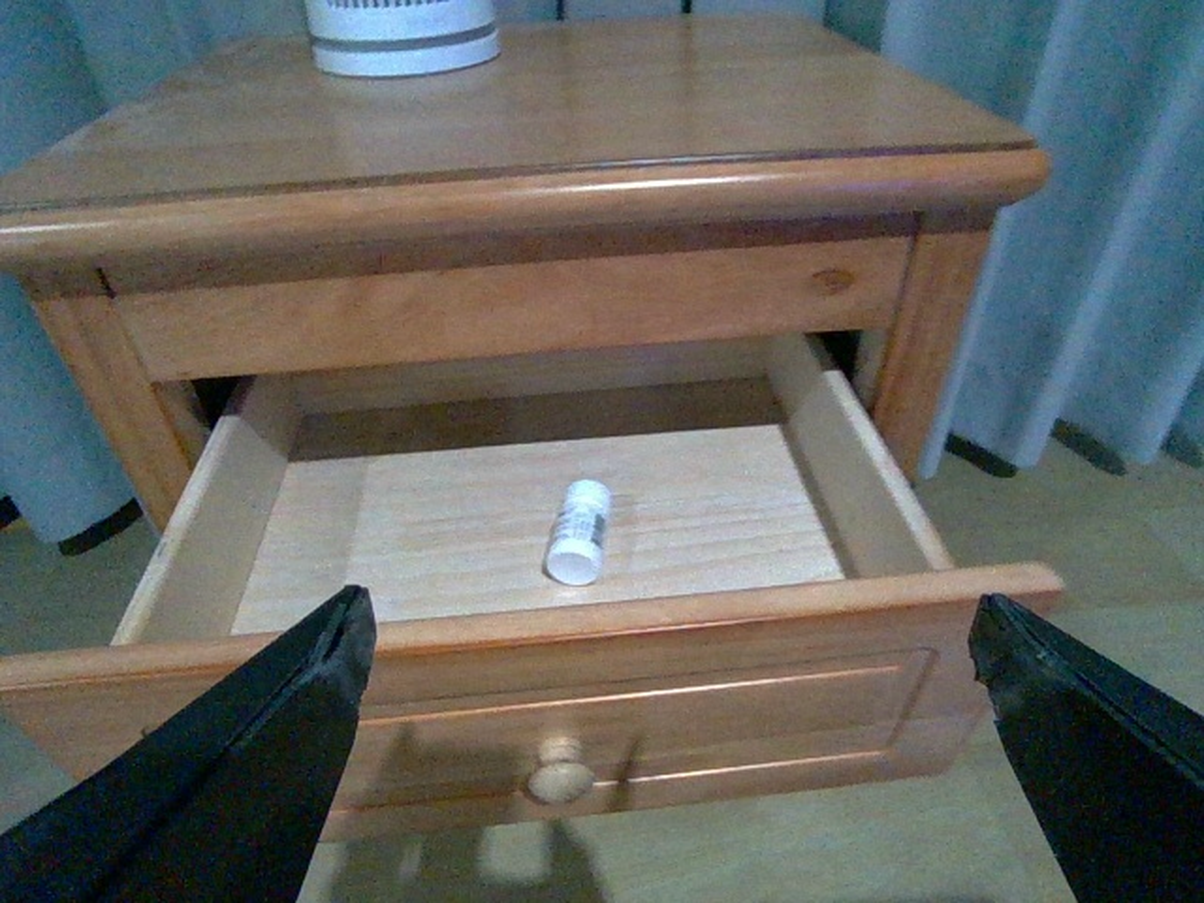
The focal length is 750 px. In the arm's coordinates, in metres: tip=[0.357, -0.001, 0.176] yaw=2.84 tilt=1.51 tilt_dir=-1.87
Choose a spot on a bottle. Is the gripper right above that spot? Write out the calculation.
Bottle: at (580, 529)
Where the gripper would land: below the image
Error right in the image ≈ -0.024 m
Error up in the image ≈ 0.242 m
Image right, in the arm's axes = (cos(yaw), sin(yaw)) = (cos(2.84), sin(2.84)) = (-0.955, 0.297)
Image up, in the arm's axes = (-sin(yaw), cos(yaw)) = (-0.297, -0.955)
Move = error right * image right + error up * image up = -0.024 * (-0.955, 0.297) + 0.242 * (-0.297, -0.955) = (-0.049, -0.238) m
New position = tip + move = (0.357, -0.001) + (-0.049, -0.238) = (0.308, -0.239) m
Distance to move = sqrt((-0.049)^2 + (-0.238)^2) = 0.243 m
Lined up (within 0.02 m)? 0.243 >= 0.02, so no
